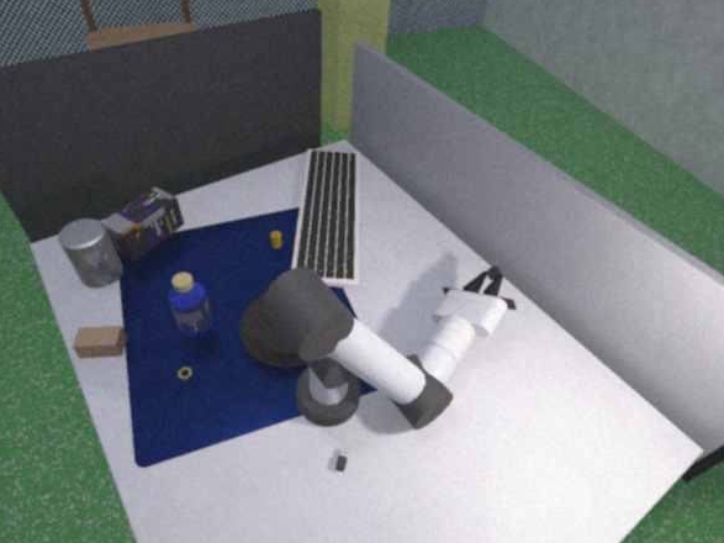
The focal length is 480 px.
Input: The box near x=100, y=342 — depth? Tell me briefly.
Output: 29.8 inches or so.
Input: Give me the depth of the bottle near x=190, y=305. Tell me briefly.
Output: Approximately 29.8 inches.
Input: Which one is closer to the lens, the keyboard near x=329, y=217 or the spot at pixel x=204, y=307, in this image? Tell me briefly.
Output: That's the spot at pixel x=204, y=307.
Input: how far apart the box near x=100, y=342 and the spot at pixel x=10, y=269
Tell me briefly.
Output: I'd say 49.0 inches.
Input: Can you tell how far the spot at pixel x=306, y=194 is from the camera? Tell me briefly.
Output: Roughly 41.9 inches from the viewpoint.
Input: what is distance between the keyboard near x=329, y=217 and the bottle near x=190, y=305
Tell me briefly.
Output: Close to 14.7 inches.
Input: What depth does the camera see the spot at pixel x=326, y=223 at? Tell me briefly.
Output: It's roughly 39.5 inches from the lens.
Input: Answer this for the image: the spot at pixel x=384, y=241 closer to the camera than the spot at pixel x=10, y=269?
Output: Yep.
